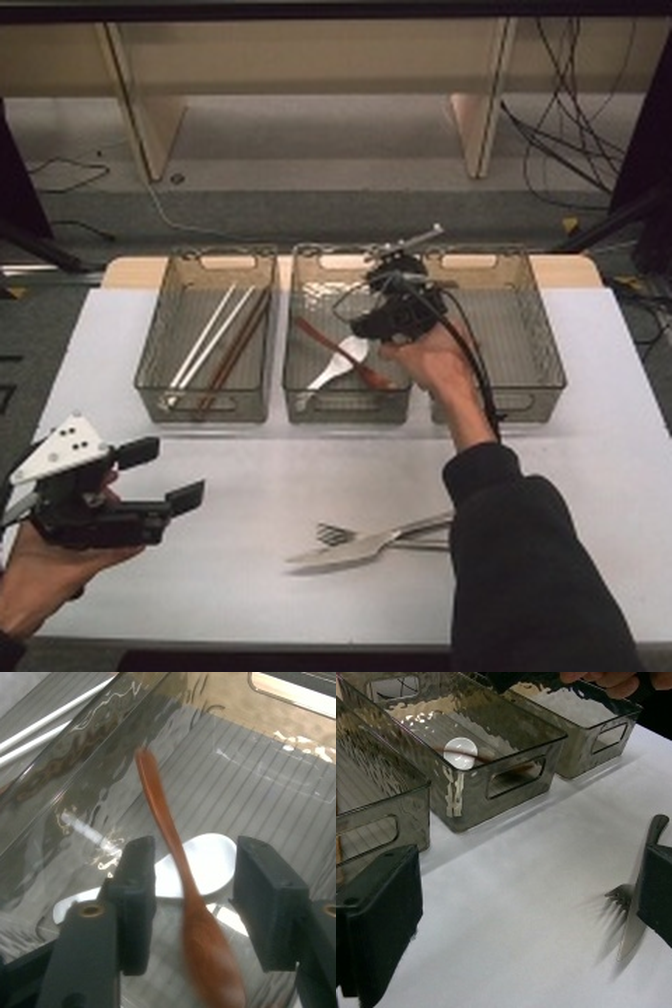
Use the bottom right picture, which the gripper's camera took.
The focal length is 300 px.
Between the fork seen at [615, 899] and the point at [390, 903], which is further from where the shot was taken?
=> fork seen at [615, 899]
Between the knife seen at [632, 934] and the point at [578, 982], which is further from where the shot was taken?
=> knife seen at [632, 934]
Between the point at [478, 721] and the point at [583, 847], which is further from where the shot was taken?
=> point at [478, 721]
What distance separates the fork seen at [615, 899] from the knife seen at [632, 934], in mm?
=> 35
